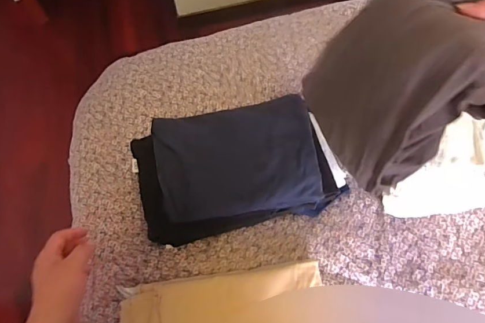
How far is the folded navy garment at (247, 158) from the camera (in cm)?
53.9
